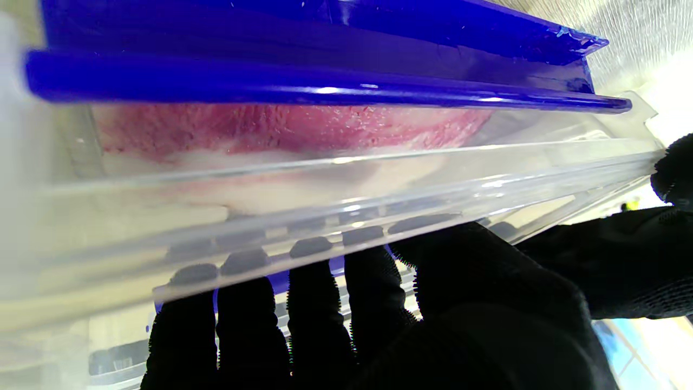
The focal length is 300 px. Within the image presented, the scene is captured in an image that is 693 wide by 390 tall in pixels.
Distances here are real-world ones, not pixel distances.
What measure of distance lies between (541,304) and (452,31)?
0.081m

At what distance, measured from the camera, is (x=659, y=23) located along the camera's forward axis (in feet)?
0.496

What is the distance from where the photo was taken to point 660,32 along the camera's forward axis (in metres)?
0.160

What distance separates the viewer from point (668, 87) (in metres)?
0.239

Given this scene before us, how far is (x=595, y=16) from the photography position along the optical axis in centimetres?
12.9

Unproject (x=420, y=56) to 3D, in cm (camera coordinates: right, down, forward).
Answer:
(2.6, -4.3, 9.1)

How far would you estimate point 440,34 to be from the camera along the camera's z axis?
0.092 m

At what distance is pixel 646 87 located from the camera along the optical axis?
223mm

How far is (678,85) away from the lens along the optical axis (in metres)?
0.245

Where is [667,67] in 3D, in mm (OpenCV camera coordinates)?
(236, -92, 206)

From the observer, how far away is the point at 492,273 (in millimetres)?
65

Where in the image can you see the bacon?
[281,127]
